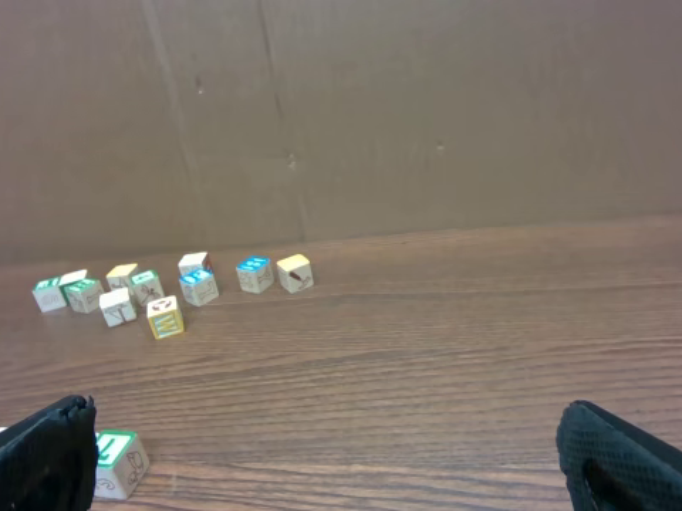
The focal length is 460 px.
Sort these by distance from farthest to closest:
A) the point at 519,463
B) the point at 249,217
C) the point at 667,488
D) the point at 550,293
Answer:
the point at 249,217 > the point at 550,293 > the point at 519,463 > the point at 667,488

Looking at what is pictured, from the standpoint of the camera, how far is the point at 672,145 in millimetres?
537

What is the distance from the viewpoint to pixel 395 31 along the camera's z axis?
1.741 feet

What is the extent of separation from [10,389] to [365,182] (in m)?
0.45

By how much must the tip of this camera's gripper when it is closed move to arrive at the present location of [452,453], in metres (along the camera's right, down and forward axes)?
(0.074, 0.095, 0.206)

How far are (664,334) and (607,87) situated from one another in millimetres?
300

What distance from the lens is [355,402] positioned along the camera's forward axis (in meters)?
0.35

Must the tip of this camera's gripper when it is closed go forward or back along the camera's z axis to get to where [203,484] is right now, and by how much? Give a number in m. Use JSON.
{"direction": "forward", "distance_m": 0.212}

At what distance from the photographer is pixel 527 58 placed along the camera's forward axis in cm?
52.2

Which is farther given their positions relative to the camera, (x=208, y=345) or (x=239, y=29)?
(x=239, y=29)

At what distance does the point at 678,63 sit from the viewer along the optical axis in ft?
1.64

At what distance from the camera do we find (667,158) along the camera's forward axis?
54.4cm

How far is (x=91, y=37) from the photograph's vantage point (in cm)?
58.5

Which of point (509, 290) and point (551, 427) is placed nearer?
point (551, 427)

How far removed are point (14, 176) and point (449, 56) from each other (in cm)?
66.2

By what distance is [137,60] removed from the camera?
0.59m

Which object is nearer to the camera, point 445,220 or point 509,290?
point 509,290

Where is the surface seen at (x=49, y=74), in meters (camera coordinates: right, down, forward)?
(-0.397, -0.247, 0.619)

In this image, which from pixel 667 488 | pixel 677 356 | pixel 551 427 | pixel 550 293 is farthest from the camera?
pixel 550 293

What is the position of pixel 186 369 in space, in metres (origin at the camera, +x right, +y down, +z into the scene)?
(-0.142, 0.106, 0.424)

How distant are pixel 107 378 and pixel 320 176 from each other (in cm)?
34.9

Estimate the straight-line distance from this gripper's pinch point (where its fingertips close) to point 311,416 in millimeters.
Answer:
269

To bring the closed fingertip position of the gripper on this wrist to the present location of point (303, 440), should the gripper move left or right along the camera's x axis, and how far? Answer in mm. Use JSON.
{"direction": "left", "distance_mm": 26}

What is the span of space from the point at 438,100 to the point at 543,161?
0.15 metres

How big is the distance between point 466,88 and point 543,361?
0.34m

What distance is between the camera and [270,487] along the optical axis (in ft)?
0.97

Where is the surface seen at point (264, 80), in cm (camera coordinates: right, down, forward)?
(-9.5, -22.0, 57.6)
